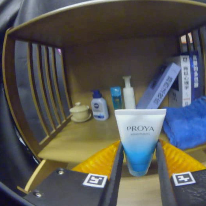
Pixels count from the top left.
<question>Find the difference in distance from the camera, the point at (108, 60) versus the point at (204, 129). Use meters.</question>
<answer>Along the viewing axis, the point at (108, 60) lies beyond the point at (204, 129) by 0.319 meters.</answer>
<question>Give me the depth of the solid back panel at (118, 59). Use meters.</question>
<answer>The camera sees the solid back panel at (118, 59) at a depth of 0.525 meters.</answer>
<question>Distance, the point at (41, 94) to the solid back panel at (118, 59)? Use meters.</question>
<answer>In the real scene, the point at (41, 94) and the solid back panel at (118, 59) are separated by 0.349 meters, point to point.</answer>
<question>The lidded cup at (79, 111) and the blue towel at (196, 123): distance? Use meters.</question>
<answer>The lidded cup at (79, 111) and the blue towel at (196, 123) are 0.406 meters apart.</answer>
